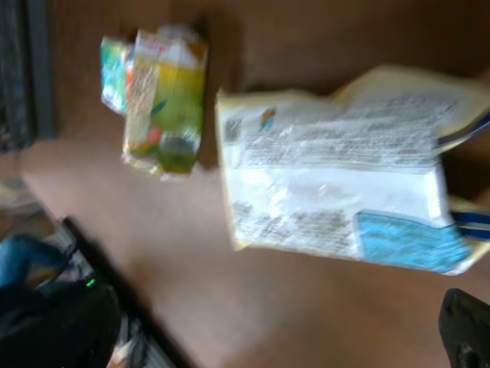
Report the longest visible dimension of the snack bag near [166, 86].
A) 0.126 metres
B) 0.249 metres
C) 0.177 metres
A

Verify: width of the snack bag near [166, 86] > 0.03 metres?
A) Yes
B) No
A

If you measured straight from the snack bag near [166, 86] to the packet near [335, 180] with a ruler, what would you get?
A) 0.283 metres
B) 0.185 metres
B

